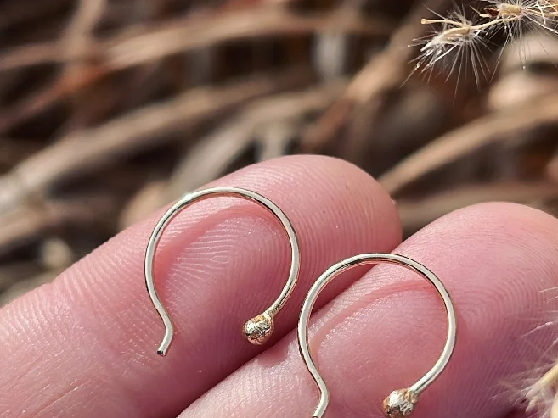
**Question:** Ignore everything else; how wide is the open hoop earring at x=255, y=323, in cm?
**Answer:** About 1.3 cm.

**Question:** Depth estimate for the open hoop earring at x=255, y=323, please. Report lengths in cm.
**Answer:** About 9.8 cm.

